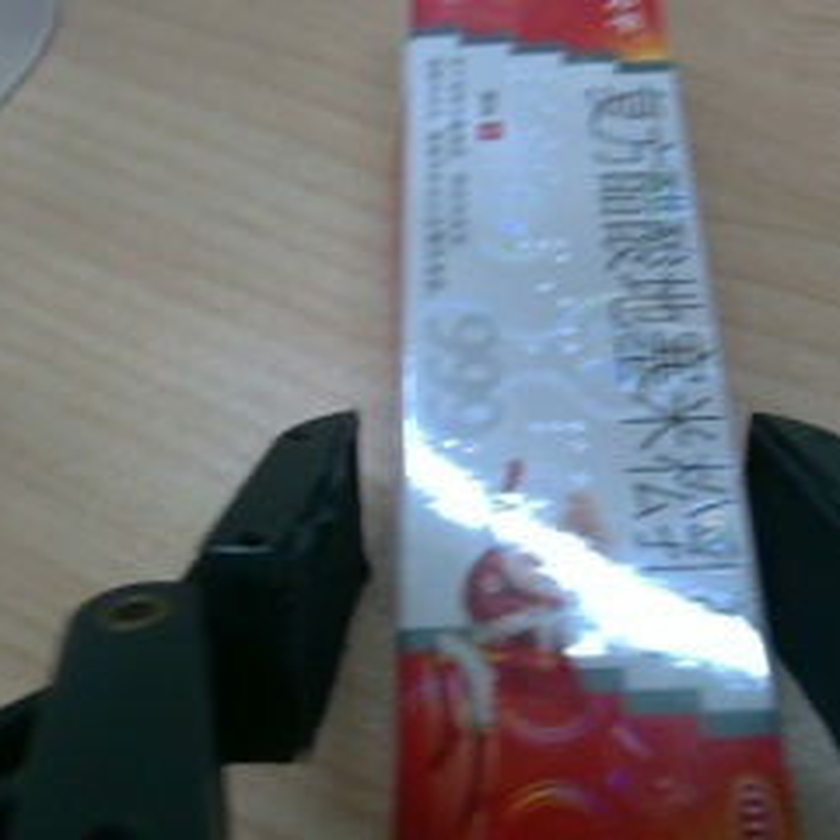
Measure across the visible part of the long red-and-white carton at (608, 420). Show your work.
True size ≈ 3.5 cm
Opposite edges: (400, 420), (729, 420)
Apparent size = 729 − 400 = 329 px
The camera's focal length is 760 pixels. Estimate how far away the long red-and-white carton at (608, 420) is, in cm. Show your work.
Distance from the camera = focal length × true size / apparent size = 760 × 3.5 / 329 = 8.1 cm
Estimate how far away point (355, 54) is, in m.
0.146
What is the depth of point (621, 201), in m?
0.092
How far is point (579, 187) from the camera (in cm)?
9.3
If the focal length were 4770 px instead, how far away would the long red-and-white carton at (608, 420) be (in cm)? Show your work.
Distance from the camera = focal length × true size / apparent size = 4770 × 3.5 / 329 = 50.7 cm
